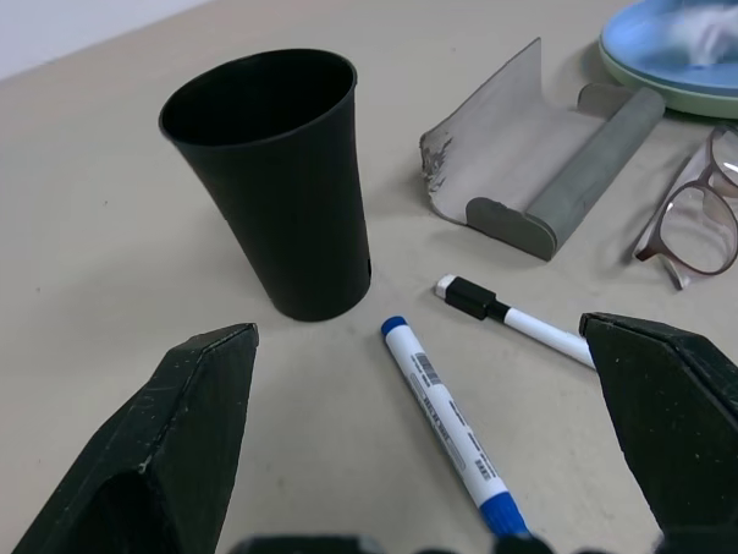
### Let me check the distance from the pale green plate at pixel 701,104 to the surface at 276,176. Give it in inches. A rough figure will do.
11 in

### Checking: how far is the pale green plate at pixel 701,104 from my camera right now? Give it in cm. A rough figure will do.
30 cm

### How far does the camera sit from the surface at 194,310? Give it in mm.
255 mm

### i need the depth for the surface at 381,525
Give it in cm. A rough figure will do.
17 cm

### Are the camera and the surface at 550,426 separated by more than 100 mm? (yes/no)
yes

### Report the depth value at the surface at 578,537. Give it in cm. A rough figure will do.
16 cm

